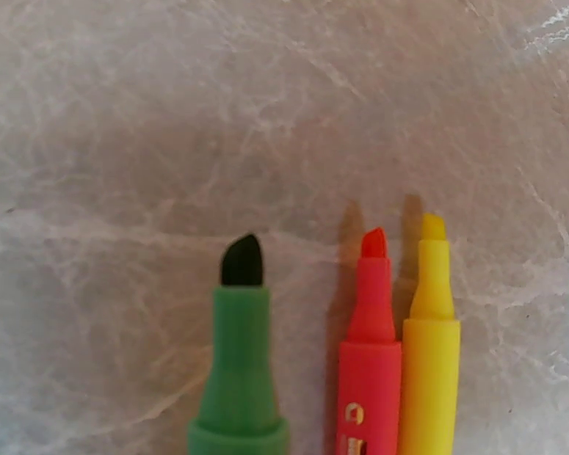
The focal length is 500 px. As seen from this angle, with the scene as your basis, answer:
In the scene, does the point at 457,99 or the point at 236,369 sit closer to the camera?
the point at 236,369

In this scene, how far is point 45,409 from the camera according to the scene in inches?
3.69

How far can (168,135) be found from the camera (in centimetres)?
11.0

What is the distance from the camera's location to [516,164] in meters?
0.143

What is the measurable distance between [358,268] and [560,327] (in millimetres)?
84

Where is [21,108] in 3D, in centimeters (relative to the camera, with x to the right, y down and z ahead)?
(-5.9, -3.0, 10.0)

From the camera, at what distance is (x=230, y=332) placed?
0.062 meters

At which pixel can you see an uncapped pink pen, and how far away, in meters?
(365, 402), 0.104 meters

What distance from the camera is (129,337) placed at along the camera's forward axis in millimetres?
102

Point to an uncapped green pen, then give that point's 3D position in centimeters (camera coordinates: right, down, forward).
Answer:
[237, 380], at (-0.6, 2.0, 6.1)

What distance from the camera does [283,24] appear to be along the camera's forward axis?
0.123 m

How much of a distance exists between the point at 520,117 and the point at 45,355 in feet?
0.508

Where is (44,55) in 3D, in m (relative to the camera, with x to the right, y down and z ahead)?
(-0.056, -0.044, 0.103)

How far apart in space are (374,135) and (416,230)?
27 millimetres

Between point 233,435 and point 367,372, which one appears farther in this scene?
point 367,372

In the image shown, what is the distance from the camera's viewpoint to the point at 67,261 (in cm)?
10.0

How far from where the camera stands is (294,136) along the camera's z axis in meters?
0.119

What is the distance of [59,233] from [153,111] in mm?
35

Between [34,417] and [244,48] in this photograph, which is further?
[244,48]
